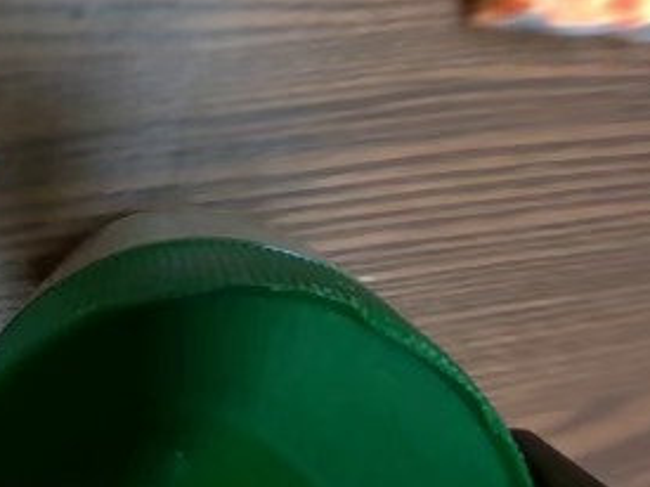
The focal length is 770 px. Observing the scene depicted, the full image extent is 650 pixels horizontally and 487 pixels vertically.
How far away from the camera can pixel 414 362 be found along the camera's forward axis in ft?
0.262

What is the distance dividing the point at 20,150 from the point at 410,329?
109mm

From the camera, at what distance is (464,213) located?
200mm

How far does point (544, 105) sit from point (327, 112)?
0.192 ft

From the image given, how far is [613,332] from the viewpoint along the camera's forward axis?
0.224m

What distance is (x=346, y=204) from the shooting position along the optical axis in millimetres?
188

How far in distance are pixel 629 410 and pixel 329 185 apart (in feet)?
0.369

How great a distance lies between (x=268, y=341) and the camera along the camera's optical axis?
75 mm

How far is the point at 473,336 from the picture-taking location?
0.683 ft

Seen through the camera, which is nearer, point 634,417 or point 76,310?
point 76,310

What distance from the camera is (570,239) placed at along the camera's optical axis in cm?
21.3

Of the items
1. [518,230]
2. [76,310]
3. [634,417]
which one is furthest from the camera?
[634,417]

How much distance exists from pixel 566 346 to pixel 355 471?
153mm

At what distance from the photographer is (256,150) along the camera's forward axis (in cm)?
17.7

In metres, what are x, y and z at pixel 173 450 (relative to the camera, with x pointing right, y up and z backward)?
(-0.015, -0.020, -0.074)

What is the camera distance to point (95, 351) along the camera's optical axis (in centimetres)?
7.1

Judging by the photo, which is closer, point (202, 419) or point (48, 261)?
point (202, 419)

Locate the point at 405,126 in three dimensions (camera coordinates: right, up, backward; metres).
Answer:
(0.019, 0.028, -0.189)

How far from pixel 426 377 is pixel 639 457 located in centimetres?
18.0

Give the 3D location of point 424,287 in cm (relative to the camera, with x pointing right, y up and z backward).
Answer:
(2.4, -1.1, -20.0)

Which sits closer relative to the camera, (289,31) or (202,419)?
(202,419)

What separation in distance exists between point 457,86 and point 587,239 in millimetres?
57

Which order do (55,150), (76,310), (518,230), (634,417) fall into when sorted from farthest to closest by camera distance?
(634,417) → (518,230) → (55,150) → (76,310)
